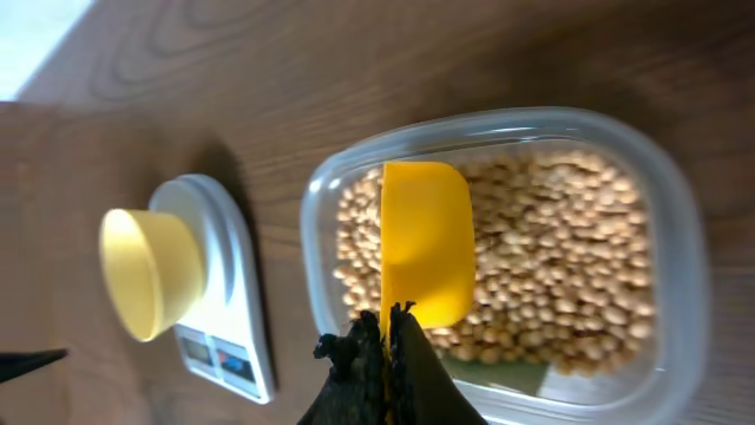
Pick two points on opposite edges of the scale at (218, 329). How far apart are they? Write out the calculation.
Physical span ≈ 22.3 cm
Opposite edges: (190, 175), (235, 392)
Span in pixels = √((235 − 190)² + (392 − 175)²) = 222 px
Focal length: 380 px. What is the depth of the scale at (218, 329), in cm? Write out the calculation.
Distance = focal length × physical span ÷ span in pixels = 380 × 22.3 ÷ 222 = 38.2 cm
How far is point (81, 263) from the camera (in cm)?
69.7
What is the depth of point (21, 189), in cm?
90.2
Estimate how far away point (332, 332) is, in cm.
20.1
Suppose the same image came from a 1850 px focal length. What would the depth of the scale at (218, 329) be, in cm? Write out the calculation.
Distance = focal length × physical span ÷ span in pixels = 1850 × 22.3 ÷ 222 = 185.8 cm
